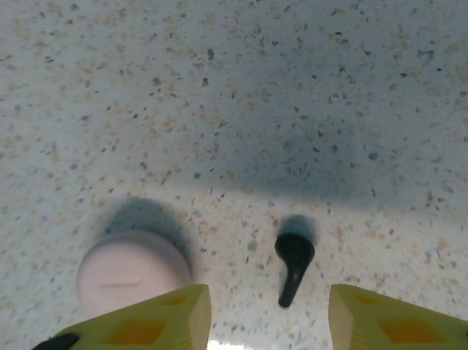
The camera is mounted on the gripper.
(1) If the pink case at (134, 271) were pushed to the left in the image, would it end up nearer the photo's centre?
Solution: No
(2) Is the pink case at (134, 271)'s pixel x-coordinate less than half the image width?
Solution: Yes
